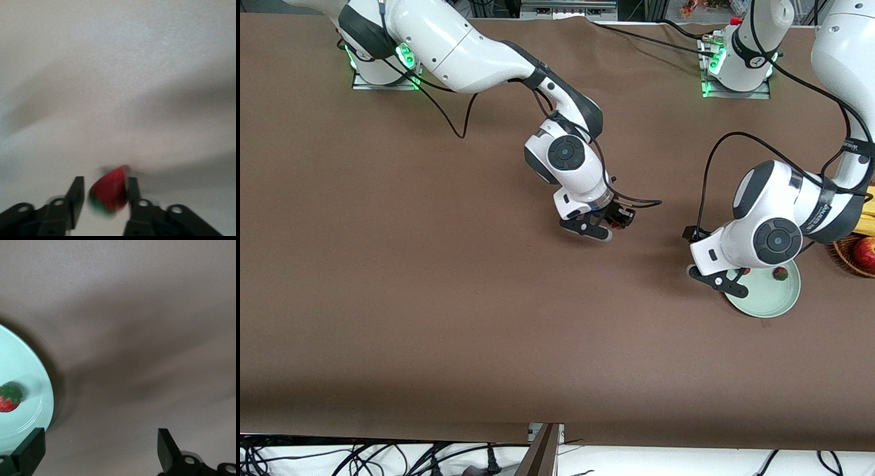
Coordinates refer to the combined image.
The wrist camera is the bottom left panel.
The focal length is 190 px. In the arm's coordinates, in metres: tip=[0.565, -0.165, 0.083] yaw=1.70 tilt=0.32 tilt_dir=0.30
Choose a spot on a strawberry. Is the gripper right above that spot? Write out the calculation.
Strawberry: at (5, 398)
Going straight down, the gripper lands at: (101, 380)
Offset right in the picture: about -0.110 m
Offset up in the picture: about -0.001 m
Picture right, in the arm's axes = (cos(yaw), sin(yaw)) = (cos(1.70), sin(1.70)) = (-0.129, 0.992)
Picture up, in the arm's axes = (-sin(yaw), cos(yaw)) = (-0.992, -0.129)
Move = offset right * picture right + offset up * picture up = -0.110 * (-0.129, 0.992) + (-0.001) * (-0.992, -0.129) = (0.015, -0.109) m
Goal = tip + move = (0.565, -0.165) + (0.015, -0.109) = (0.580, -0.274) m
Length of the move = sqrt(0.015^2 + (-0.109)^2) = 0.110 m
Lined up (within 0.02 m)? 0.110 >= 0.02, so no
